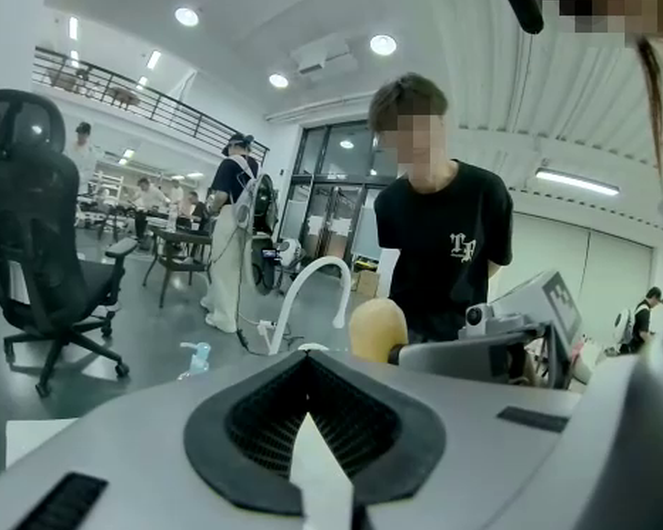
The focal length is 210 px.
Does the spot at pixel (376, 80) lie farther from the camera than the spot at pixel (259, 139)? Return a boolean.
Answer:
False
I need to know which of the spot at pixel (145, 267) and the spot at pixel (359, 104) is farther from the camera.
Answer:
The spot at pixel (359, 104).
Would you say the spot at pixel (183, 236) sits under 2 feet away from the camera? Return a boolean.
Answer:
False
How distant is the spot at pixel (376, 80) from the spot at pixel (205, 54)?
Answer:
Approximately 14.3 feet.
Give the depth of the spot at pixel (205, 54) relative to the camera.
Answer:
Approximately 10.8 feet.
